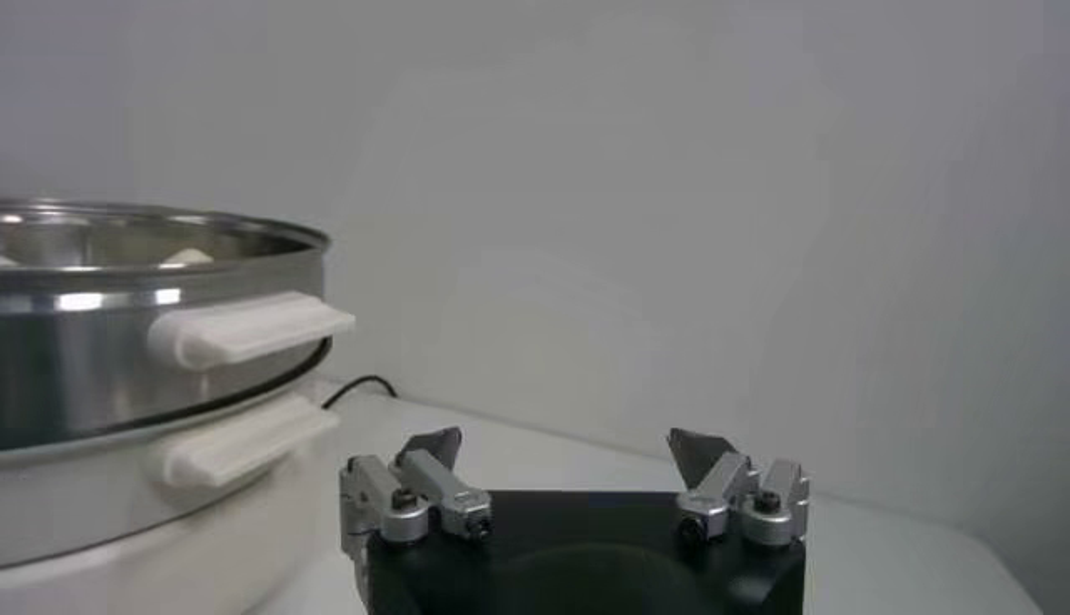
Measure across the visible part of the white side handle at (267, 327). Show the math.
Physical span: about 9.4 cm
Opposite edges: (150, 347), (351, 314)
Span in the image = sqrt((351 - 150)^2 + (347 - 314)^2) = 204 px
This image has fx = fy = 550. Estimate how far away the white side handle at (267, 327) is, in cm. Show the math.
Depth = focal length * physical span / span in the image = 550 * 9.4 / 204 = 25.3 cm
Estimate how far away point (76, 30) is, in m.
0.73
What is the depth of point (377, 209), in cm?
63.3
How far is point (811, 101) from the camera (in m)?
0.48
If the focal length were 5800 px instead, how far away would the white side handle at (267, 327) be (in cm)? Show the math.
Depth = focal length * physical span / span in the image = 5800 * 9.4 / 204 = 267.3 cm
